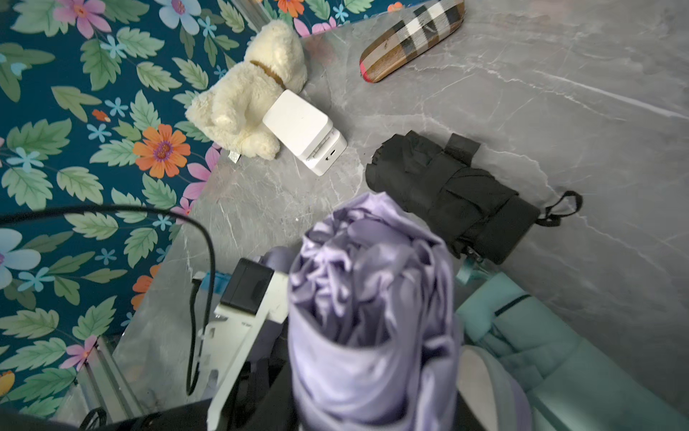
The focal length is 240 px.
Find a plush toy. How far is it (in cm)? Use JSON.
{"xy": [228, 110], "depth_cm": 35.4}
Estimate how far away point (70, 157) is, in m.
0.404
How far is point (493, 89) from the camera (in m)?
0.285
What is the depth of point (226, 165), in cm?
50.7
